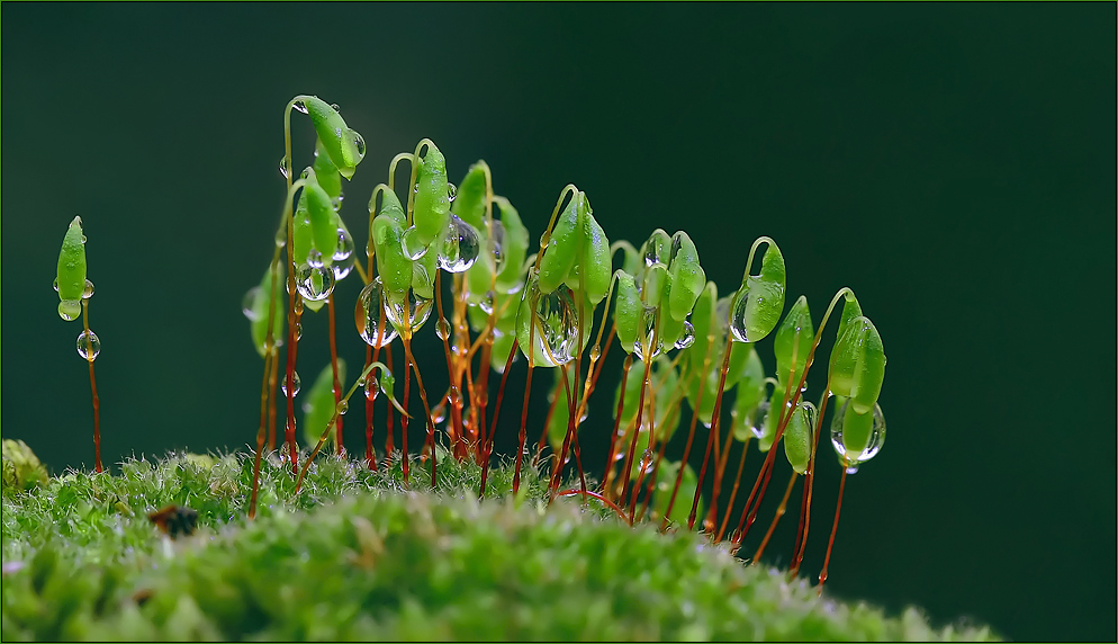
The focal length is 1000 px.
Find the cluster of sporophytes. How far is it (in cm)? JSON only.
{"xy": [547, 338], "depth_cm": 3.0}
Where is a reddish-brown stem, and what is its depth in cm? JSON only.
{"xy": [712, 434], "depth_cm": 3.1}
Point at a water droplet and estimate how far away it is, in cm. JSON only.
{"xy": [549, 325], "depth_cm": 3.0}
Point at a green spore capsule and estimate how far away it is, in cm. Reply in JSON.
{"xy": [71, 271], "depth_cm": 3.0}
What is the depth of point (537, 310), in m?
0.029
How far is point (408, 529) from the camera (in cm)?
2.1
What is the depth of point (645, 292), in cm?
3.0
